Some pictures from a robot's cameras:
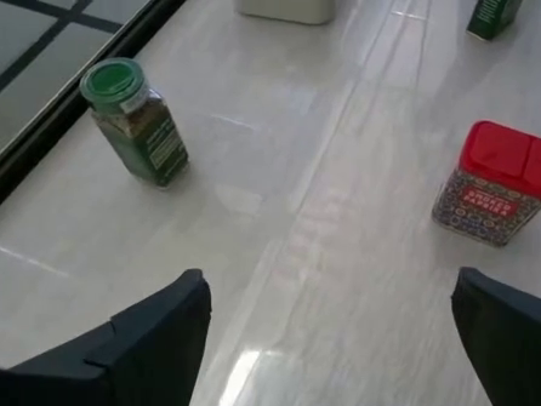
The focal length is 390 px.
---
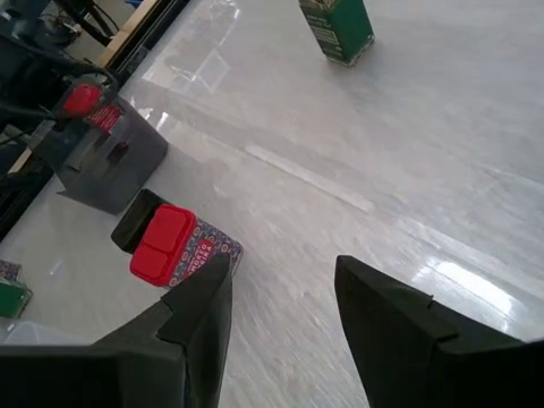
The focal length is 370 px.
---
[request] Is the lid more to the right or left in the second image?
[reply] left
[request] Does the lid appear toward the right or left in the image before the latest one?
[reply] right
